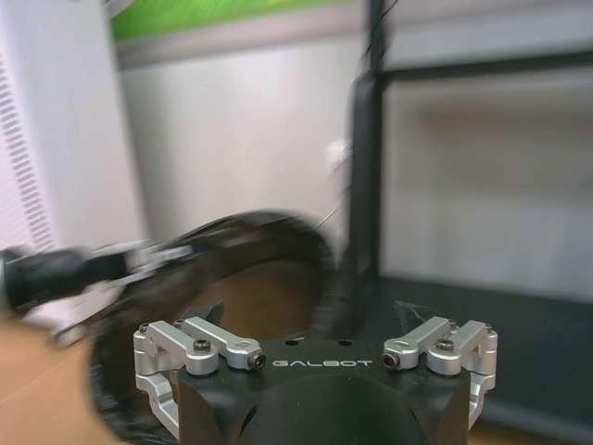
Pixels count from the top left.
the spot at pixel (467, 148) depth estimate ... 79.1cm
the spot at pixel (150, 82) observed depth ... 107.6cm
spatial distance the spot at pixel (586, 286) to the spot at pixel (147, 155) ... 118.9cm
the spot at pixel (213, 72) camera range ... 98.4cm
the spot at pixel (213, 72)–the spot at pixel (150, 82) distance ... 22.7cm
range to the spot at pixel (147, 155) ... 112.7cm
farther from camera (the spot at pixel (56, 338) vs the spot at pixel (25, 134)) ... The spot at pixel (56, 338)
